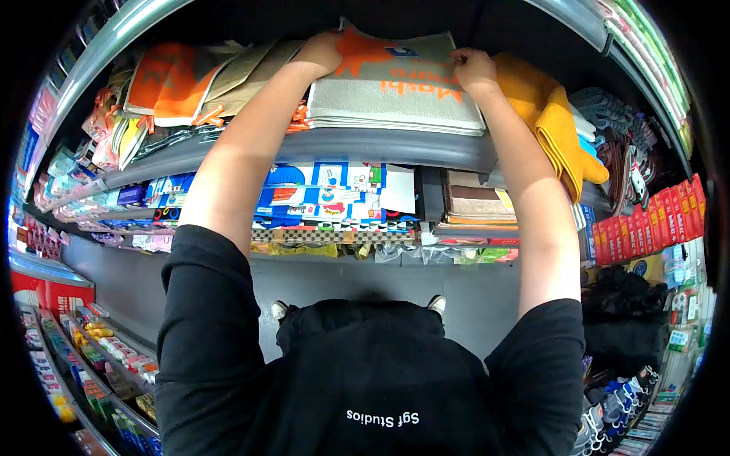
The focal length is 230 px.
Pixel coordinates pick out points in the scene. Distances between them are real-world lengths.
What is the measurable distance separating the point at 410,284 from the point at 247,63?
4.118ft

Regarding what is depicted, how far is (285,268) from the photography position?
1.268 m

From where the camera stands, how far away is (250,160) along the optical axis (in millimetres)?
195

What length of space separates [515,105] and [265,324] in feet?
5.082

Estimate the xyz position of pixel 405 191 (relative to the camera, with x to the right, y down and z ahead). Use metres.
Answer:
(0.090, -0.101, 0.529)

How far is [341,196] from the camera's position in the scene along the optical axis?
52.1 centimetres

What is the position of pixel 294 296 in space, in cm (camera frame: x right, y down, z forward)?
(-43.3, 37.5, 134.2)

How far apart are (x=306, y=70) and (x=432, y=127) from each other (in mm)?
187

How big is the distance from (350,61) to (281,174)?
0.804ft

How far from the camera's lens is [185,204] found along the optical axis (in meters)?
0.168

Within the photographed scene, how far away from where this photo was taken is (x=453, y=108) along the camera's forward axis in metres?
0.297

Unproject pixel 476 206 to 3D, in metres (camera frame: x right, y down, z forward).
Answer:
(0.301, -0.079, 0.586)

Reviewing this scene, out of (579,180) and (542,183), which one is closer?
(542,183)

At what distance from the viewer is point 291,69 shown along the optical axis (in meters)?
0.218

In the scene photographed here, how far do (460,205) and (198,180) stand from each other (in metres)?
0.575

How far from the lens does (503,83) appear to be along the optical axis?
312 mm

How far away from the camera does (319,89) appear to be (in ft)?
0.953

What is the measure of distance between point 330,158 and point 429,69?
0.813 feet

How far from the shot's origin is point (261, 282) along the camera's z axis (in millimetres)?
1255
